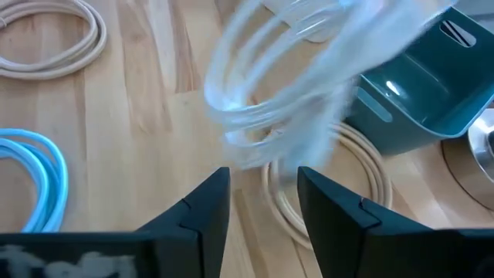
Counting only the direction the gripper points, the teal bin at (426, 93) is ahead of the jaw tips by 0.251 m.
The teal bin is positioned to the gripper's right.
